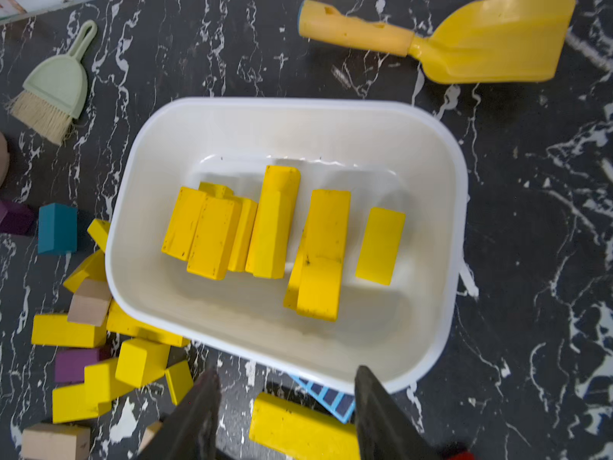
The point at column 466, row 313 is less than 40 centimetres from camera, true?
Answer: yes
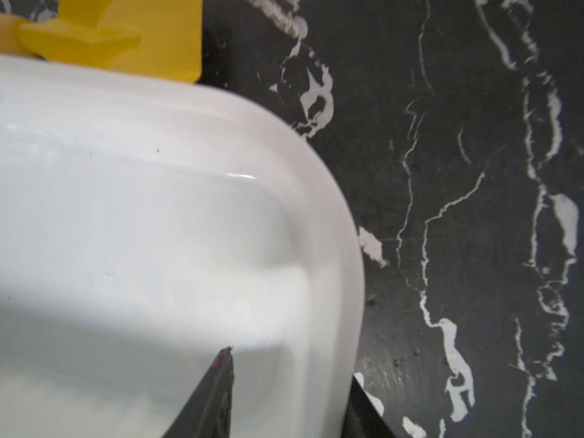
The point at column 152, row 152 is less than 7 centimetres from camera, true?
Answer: no
